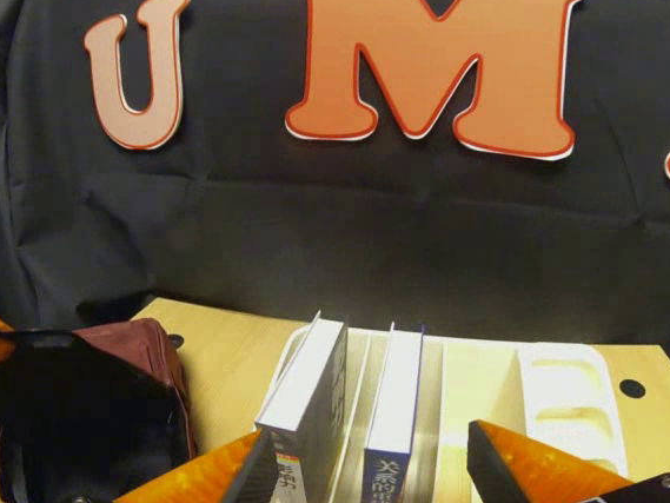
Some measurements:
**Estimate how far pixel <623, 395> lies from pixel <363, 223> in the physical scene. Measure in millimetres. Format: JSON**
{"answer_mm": 529}

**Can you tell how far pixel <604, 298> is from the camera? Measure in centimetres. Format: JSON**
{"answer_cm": 49.9}

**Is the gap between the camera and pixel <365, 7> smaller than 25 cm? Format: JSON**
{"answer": false}

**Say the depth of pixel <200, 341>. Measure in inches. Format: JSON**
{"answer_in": 26.0}

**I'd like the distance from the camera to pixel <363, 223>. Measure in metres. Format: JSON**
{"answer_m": 0.537}

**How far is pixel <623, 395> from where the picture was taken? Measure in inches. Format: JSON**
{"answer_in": 17.4}

